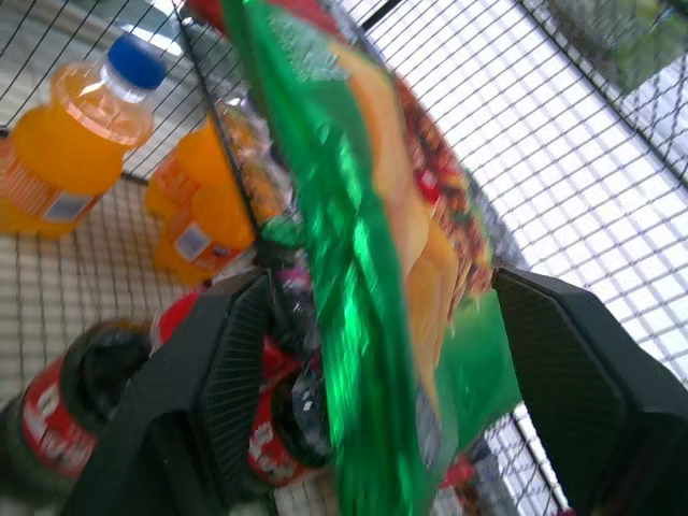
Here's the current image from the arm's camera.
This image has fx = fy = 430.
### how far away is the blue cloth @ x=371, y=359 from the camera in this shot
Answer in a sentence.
I don't see the blue cloth anywhere in the frame.

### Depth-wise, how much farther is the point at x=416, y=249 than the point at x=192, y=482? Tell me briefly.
About 4.3 cm further away.

